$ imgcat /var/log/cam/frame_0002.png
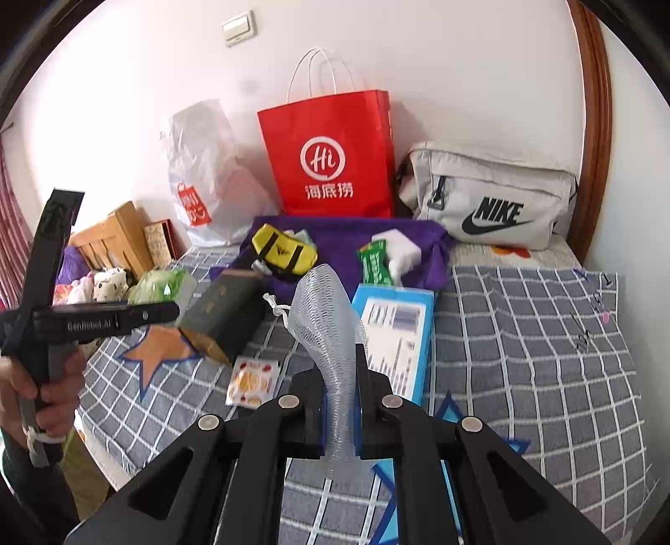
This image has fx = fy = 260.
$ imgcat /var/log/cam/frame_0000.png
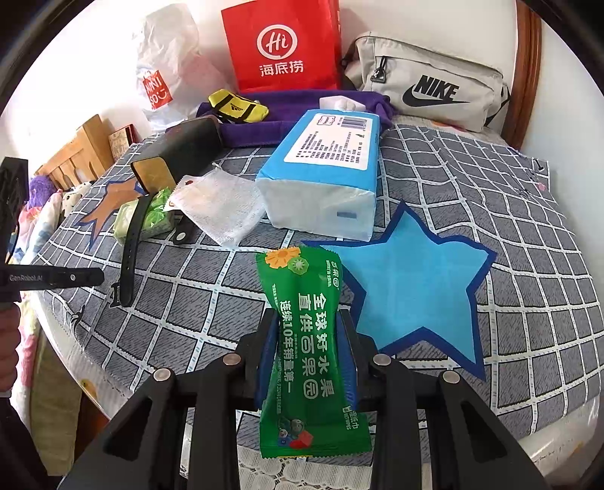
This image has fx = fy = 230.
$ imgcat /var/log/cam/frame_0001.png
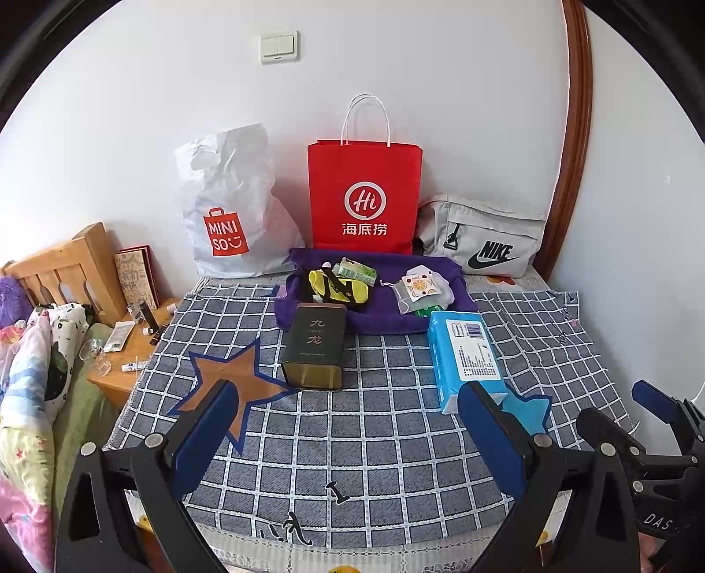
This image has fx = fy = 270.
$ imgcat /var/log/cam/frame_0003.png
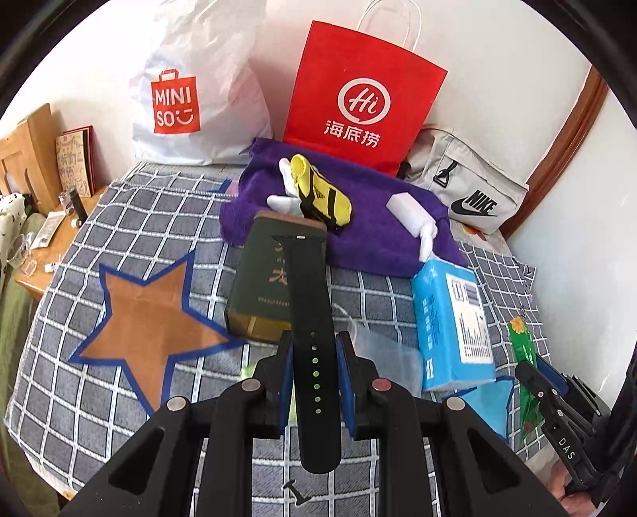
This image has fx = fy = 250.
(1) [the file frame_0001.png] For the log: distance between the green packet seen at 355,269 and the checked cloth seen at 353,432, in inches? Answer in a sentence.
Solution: They're about 12.1 inches apart.
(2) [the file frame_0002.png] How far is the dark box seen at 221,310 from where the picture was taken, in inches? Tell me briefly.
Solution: 11.6 inches, roughly.
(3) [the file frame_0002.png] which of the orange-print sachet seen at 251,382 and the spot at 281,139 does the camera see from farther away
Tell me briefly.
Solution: The spot at 281,139, I'd say.
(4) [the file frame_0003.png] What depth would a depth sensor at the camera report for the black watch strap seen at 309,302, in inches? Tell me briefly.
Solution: Roughly 4.5 inches.
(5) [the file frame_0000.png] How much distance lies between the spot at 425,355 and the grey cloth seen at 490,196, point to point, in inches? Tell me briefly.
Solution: roughly 8.6 inches
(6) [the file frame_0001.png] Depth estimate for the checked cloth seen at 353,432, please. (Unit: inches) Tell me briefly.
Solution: Close to 12.8 inches.
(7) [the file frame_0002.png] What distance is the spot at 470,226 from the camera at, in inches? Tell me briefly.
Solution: About 16.1 inches.
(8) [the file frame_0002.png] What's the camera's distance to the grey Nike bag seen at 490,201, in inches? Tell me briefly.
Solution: 14.7 inches from the camera.
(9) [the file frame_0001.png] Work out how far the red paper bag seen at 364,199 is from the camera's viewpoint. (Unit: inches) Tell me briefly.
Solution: Close to 20.7 inches.
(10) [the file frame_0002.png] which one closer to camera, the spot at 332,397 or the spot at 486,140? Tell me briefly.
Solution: Going with the spot at 332,397.
